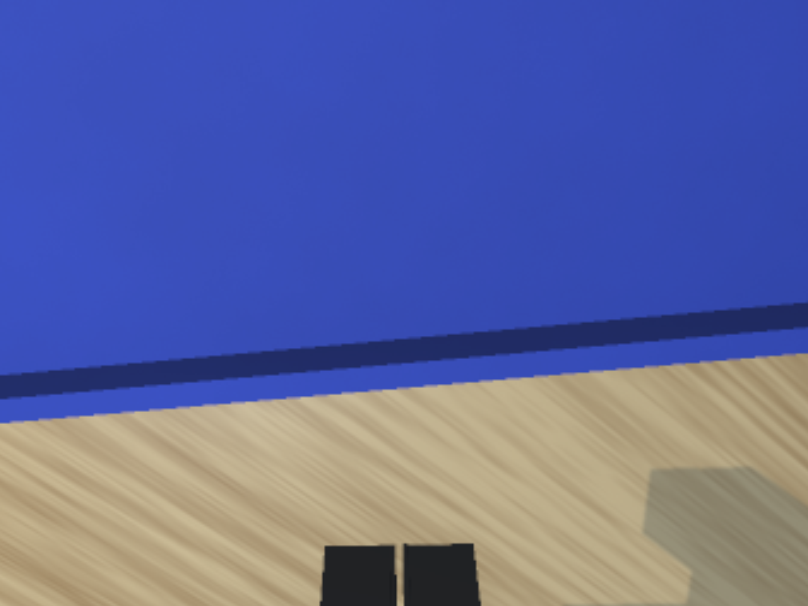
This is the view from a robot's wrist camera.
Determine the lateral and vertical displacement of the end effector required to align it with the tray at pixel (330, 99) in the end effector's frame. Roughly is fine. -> 0.02 metres left; 0.05 metres up.
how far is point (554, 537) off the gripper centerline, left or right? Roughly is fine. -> 0.05 metres right.
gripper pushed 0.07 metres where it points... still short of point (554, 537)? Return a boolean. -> True
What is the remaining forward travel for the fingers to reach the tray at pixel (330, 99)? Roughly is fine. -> 0.12 metres.
